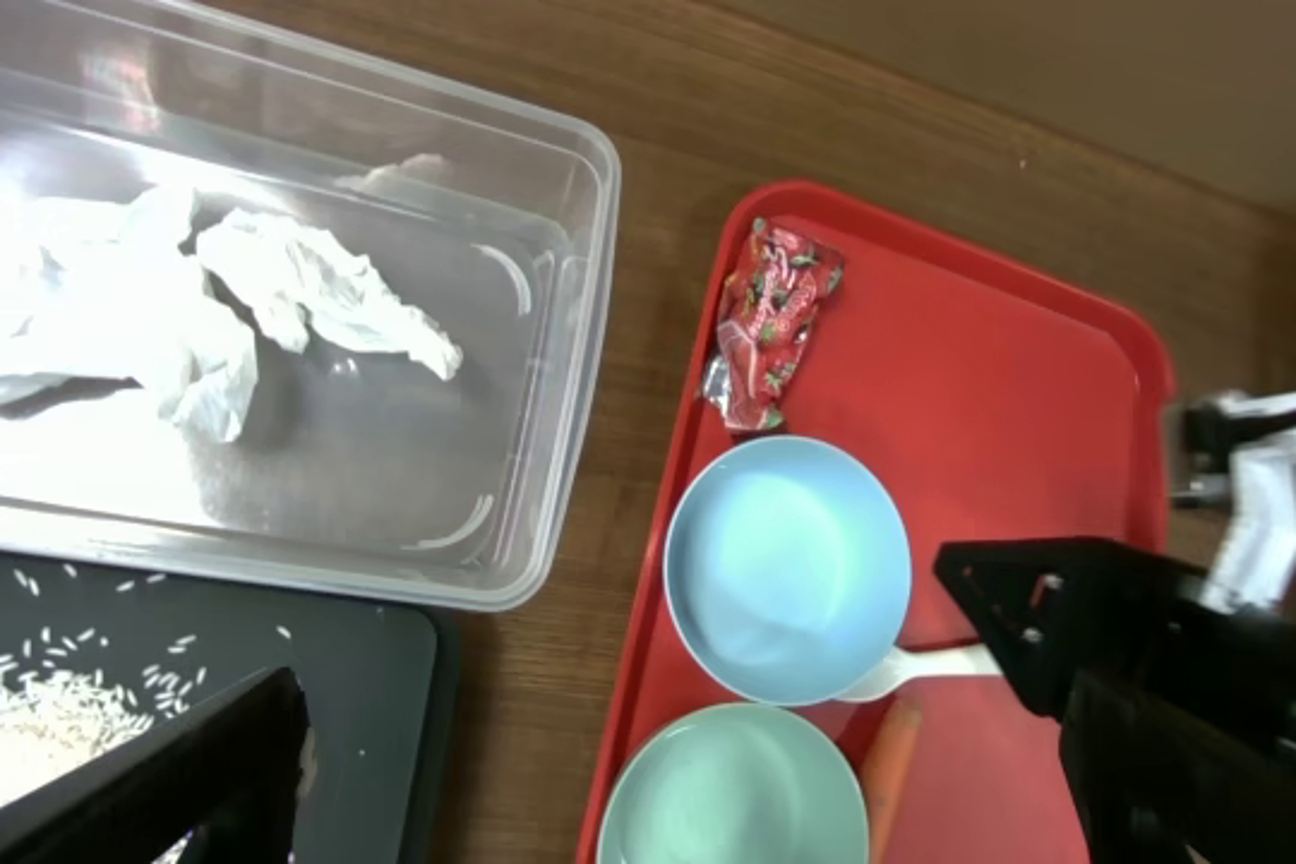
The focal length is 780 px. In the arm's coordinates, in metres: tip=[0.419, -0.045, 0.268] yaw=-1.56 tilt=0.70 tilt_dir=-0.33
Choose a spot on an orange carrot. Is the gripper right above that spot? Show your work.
Orange carrot: at (886, 766)
Going straight down, the gripper lands at: (520, 620)
Offset right in the image ≈ 0.175 m
Offset up in the image ≈ -0.068 m
Image right, in the arm's axes = (cos(yaw), sin(yaw)) = (cos(-1.56), sin(-1.56)) = (0.011, -1.000)
Image up, in the arm's axes = (-sin(yaw), cos(yaw)) = (1.000, 0.011)
Move = offset right · image right + offset up · image up = 0.175 · (0.011, -1.000) + (-0.068) · (1.000, 0.011) = (-0.066, -0.176) m
New position = tip + move = (0.419, -0.045) + (-0.066, -0.176) = (0.353, -0.221) m
Length of the move = √((-0.066)² + (-0.176)²) = 0.188 m
Lined up (within 0.02 m)? 0.188 ≥ 0.02, so no
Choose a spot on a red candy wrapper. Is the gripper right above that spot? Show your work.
Red candy wrapper: at (790, 272)
Going straight down, the gripper lands at: (520, 620)
Offset right in the image ≈ 0.128 m
Offset up in the image ≈ 0.179 m
Image right, in the arm's axes = (cos(yaw), sin(yaw)) = (cos(-1.56), sin(-1.56)) = (0.011, -1.000)
Image up, in the arm's axes = (-sin(yaw), cos(yaw)) = (1.000, 0.011)
Move = offset right · image right + offset up · image up = 0.128 · (0.011, -1.000) + 0.179 · (1.000, 0.011) = (0.180, -0.126) m
New position = tip + move = (0.419, -0.045) + (0.180, -0.126) = (0.599, -0.171) m
Length of the move = √(0.180² + (-0.126)²) = 0.220 m
Lined up (within 0.02 m)? 0.220 ≥ 0.02, so no
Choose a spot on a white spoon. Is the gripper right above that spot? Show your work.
White spoon: at (966, 661)
Going straight down, the gripper lands at: (520, 620)
Offset right in the image ≈ 0.229 m
Offset up in the image ≈ -0.019 m
Image right, in the arm's axes = (cos(yaw), sin(yaw)) = (cos(-1.56), sin(-1.56)) = (0.011, -1.000)
Image up, in the arm's axes = (-sin(yaw), cos(yaw)) = (1.000, 0.011)
Move = offset right · image right + offset up · image up = 0.229 · (0.011, -1.000) + (-0.019) · (1.000, 0.011) = (-0.016, -0.229) m
New position = tip + move = (0.419, -0.045) + (-0.016, -0.229) = (0.403, -0.274) m
Length of the move = √((-0.016)² + (-0.229)²) = 0.230 m
Lined up (within 0.02 m)? 0.230 ≥ 0.02, so no
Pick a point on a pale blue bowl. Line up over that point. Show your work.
Pale blue bowl: at (783, 548)
Going straight down, the gripper lands at: (520, 620)
Offset right in the image ≈ 0.128 m
Offset up in the image ≈ 0.037 m
Image right, in the arm's axes = (cos(yaw), sin(yaw)) = (cos(-1.56), sin(-1.56)) = (0.011, -1.000)
Image up, in the arm's axes = (-sin(yaw), cos(yaw)) = (1.000, 0.011)
Move = offset right · image right + offset up · image up = 0.128 · (0.011, -1.000) + 0.037 · (1.000, 0.011) = (0.038, -0.128) m
New position = tip + move = (0.419, -0.045) + (0.038, -0.128) = (0.457, -0.173) m
Length of the move = √(0.038² + (-0.128)²) = 0.134 m
Lined up to begin with (within 0.02 m)? 0.134 ≥ 0.02, so no
